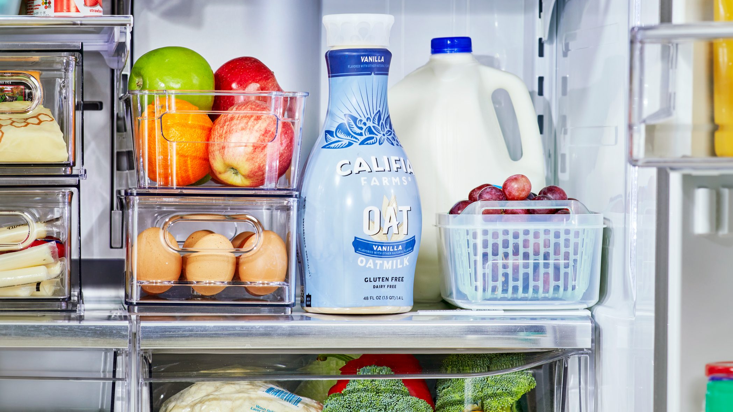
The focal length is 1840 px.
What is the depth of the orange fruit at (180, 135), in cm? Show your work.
Endpoints: (174, 96), (174, 185)
Real span: about 7.9 cm
Apparent span = 185 - 96 = 89 px
Depth = focal length * real span / apparent span = 1840 * 7.9 / 89 = 163.3 cm
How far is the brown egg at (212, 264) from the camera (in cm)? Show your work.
Endpoints: (210, 233), (210, 295)
Real span: about 5.5 cm
Apparent span = 295 - 233 = 62 px
Depth = focal length * real span / apparent span = 1840 * 5.5 / 62 = 163.2 cm
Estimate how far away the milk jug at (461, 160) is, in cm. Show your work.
Endpoints: (407, 75), (437, 300)
Real span: about 21.5 cm
Apparent span = sqrt((437 - 407)^2 + (300 - 75)^2) = 227 px
Depth = focal length * real span / apparent span = 1840 * 21.5 / 227 = 174.3 cm
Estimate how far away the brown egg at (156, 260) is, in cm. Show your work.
Endpoints: (157, 227), (157, 294)
Real span: about 5.9 cm
Apparent span = 294 - 227 = 67 px
Depth = focal length * real span / apparent span = 1840 * 5.9 / 67 = 162.0 cm
